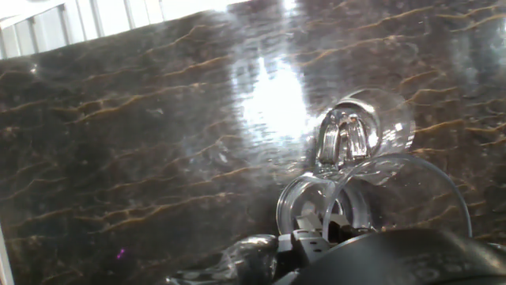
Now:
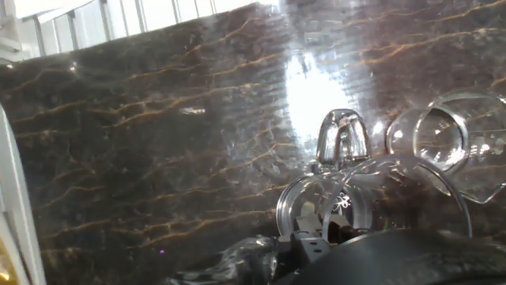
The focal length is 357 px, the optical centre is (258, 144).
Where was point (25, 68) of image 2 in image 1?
out of view
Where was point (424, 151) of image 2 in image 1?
hidden
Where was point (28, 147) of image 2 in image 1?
out of view
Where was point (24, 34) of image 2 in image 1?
out of view
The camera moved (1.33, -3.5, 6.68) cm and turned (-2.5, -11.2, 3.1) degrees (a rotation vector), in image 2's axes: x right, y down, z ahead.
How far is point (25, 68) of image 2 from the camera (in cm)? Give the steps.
In image 1: out of view, so can't triangulate
Depth ≈ 47.2 cm
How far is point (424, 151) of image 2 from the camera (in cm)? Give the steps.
In image 1: hidden, so can't triangulate
Depth ≈ 36.2 cm
